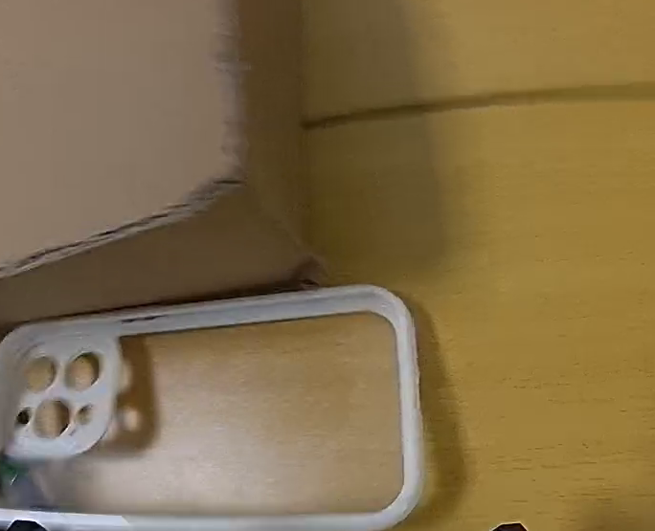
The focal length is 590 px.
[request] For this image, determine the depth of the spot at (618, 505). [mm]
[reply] 152
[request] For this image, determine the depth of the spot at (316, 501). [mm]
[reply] 173
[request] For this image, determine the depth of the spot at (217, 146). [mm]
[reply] 223
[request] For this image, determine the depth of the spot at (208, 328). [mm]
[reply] 199
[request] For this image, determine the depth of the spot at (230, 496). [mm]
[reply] 181
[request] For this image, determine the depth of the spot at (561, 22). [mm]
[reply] 209
